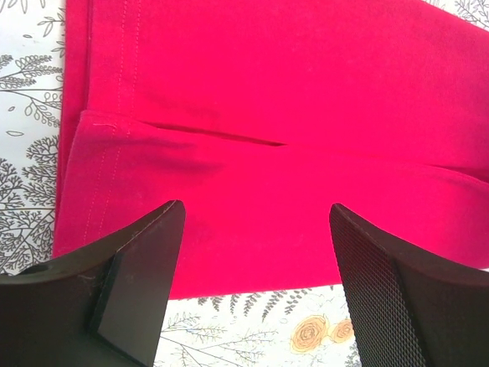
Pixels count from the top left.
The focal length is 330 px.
Input: If you want to line up with the cloth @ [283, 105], is it a left or a right move?
Output: right
Input: If you want to line up with the floral table cover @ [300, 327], is it a left or a right move?
Output: right
Input: Please estimate how far the cloth lies ahead of the gripper tips along its pointing axis. I need it in cm.
Output: 8.1
